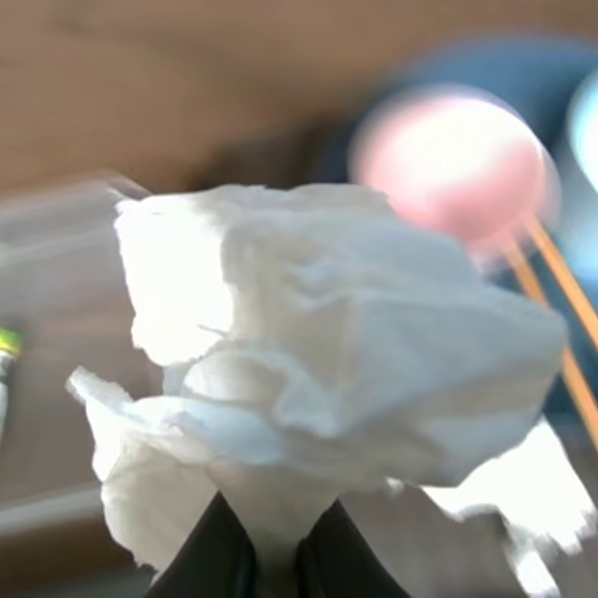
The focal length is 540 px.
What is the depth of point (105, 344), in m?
0.314
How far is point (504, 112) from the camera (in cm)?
22.6
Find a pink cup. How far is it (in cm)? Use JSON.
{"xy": [449, 151], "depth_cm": 23.2}
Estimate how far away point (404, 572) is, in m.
0.260
